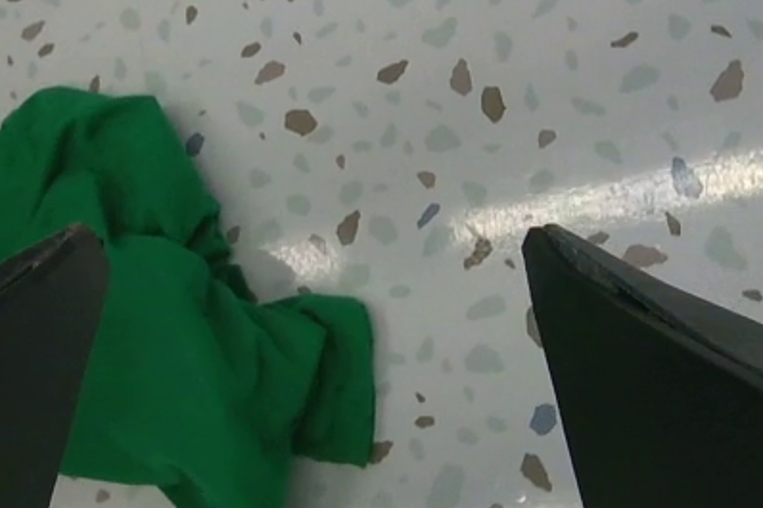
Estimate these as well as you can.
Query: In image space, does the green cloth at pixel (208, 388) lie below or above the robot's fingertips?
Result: below
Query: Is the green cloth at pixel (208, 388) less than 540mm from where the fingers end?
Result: yep
